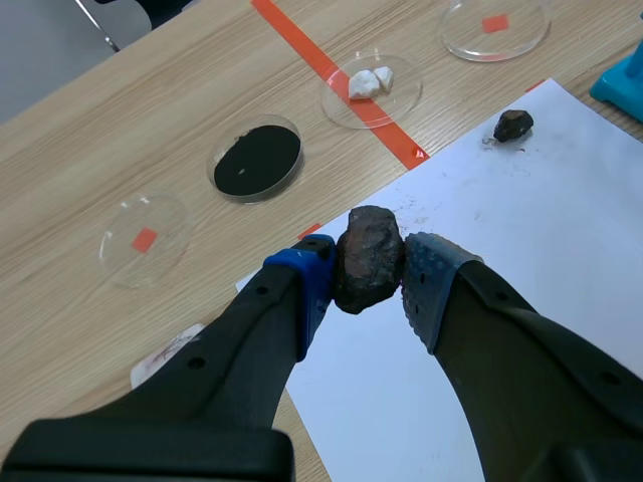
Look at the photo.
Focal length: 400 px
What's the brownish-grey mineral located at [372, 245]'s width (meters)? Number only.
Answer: 0.022
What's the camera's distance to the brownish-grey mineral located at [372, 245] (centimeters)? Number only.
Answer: 12.8
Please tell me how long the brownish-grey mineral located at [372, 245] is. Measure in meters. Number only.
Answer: 0.034
